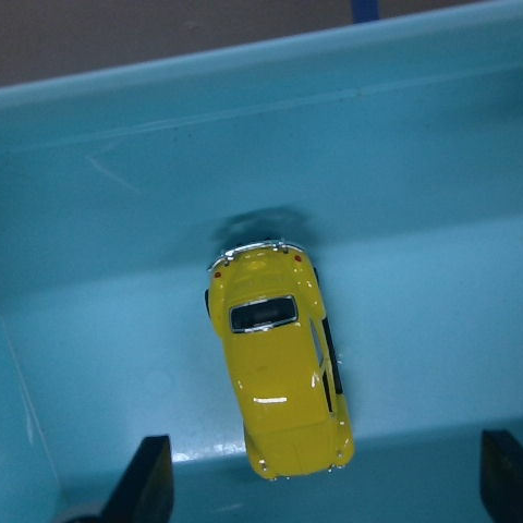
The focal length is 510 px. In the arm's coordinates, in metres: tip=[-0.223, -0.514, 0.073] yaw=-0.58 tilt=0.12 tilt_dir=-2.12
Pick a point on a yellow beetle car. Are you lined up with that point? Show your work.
Yellow beetle car: pixel (265, 305)
Where the gripper would land: (315, 388)
Offset right in the picture ≈ -0.019 m
Offset up in the picture ≈ 0.032 m
Picture right, in the arm's axes = (cos(yaw), sin(yaw)) = (cos(-0.58), sin(-0.58)) = (0.836, -0.548)
Picture up, in the arm's axes = (-sin(yaw), cos(yaw)) = (0.548, 0.836)
Move = offset right × picture right + offset up × picture up = -0.019 × (0.836, -0.548) + 0.032 × (0.548, 0.836) = (0.002, 0.037) m
Target = tip + move = (-0.223, -0.514) + (0.002, 0.037) = (-0.221, -0.477) m
Length of the move = √(0.002² + 0.037²) = 0.037 m
Lined up (within 0.02 m)? 0.037 ≥ 0.02, so no
